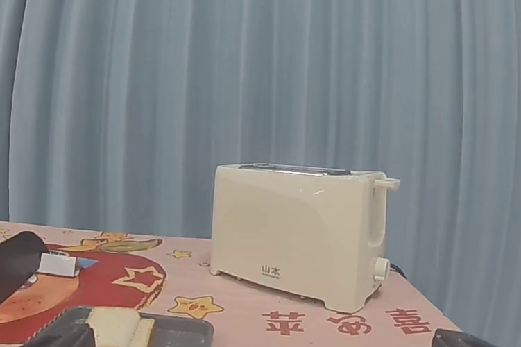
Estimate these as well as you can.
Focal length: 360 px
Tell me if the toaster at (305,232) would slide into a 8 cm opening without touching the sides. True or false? false
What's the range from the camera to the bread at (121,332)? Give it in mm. About 282 mm from the camera.
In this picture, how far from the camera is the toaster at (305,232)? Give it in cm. Roughly 41.9 cm.
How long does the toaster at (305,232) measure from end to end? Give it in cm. around 23.1 cm
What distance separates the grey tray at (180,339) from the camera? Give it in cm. That's 32.0 cm.
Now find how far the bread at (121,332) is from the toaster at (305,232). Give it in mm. Close to 229 mm.
